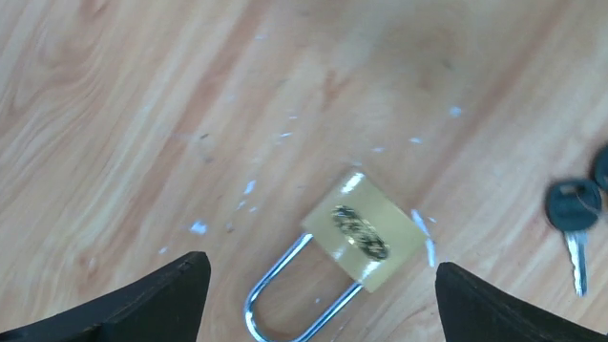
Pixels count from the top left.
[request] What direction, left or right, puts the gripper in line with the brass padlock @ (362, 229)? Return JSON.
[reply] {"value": "right"}
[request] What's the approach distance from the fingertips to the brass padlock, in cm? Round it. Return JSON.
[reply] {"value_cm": 6}
